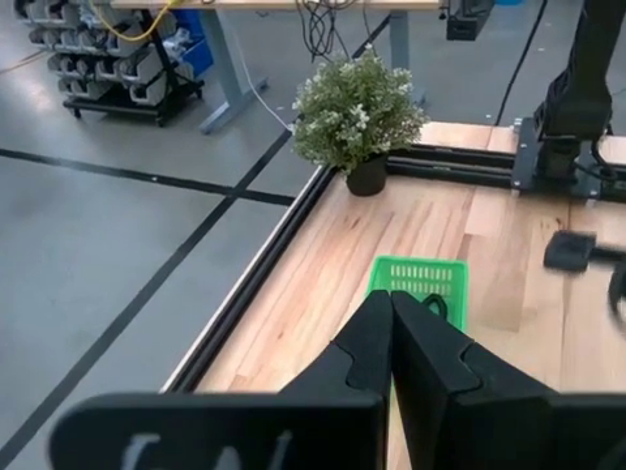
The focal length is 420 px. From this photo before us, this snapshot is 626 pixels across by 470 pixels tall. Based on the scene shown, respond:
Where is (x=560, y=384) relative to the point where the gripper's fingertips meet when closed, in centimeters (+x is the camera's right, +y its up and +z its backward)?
(24.3, -14.0, -31.5)

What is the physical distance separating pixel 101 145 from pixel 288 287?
2810mm

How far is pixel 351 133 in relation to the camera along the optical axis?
58.2cm

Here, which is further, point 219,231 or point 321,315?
point 219,231

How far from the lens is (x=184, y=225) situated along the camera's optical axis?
2.161 m

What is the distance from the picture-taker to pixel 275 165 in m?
2.410

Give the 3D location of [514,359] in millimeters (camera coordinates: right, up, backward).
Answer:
(227, -140, -453)

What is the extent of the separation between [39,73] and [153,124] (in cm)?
195.4

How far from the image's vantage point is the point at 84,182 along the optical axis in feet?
8.683

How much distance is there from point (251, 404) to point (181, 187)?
250.0 cm

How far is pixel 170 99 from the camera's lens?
3.051 m

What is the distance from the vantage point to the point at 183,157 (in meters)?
2.659

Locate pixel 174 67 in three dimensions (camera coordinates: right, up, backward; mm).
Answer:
(-979, 1194, -3107)

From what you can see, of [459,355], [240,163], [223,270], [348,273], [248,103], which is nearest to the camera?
[459,355]

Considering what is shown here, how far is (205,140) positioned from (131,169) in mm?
476

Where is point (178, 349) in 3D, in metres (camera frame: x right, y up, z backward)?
(-0.497, -0.425, -1.616)

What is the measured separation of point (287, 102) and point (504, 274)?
2.630 metres

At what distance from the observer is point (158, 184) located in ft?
8.132

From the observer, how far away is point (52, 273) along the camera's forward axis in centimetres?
208.0

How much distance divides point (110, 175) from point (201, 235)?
95.3 cm

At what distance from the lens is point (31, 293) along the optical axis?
2.006 metres

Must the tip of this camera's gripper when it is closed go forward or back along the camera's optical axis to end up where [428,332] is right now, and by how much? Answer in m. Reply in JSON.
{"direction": "back", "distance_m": 0.030}

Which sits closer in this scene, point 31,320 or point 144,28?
point 31,320

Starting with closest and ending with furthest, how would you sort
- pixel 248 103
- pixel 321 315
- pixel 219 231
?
pixel 321 315 < pixel 219 231 < pixel 248 103

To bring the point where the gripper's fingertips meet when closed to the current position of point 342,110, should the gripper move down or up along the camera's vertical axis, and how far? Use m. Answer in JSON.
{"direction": "up", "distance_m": 0.190}

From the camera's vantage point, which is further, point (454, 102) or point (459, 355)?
point (454, 102)

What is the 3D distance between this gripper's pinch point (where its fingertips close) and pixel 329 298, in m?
0.465
